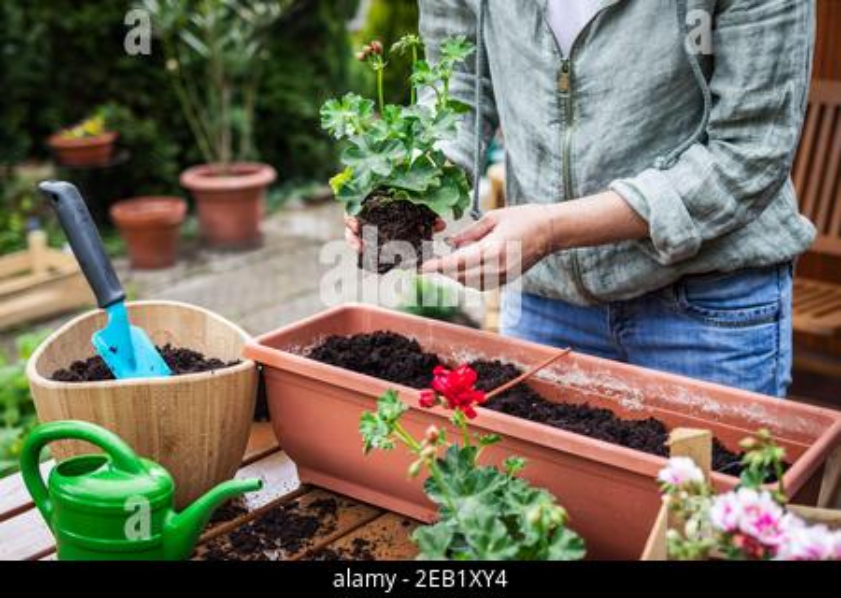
Tell me the distance from the viewpoint to the green watering can near (114, 499).
(a) 5.8 feet
(b) 21.2 feet
(c) 11.1 feet
=> a
